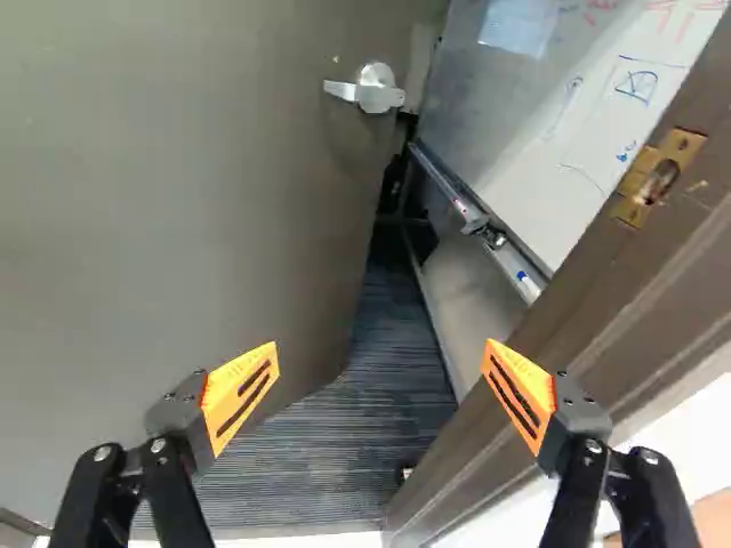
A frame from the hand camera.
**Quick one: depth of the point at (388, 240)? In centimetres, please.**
approx. 215.1 cm

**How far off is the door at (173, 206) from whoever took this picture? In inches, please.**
approx. 17.4 in

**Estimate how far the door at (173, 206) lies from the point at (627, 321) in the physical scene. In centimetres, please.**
approx. 59.7 cm

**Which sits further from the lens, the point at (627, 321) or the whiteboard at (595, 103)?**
the whiteboard at (595, 103)

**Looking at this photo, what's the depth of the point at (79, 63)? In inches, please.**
approx. 11.6 in

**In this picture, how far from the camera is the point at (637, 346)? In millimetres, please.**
approx. 203 mm

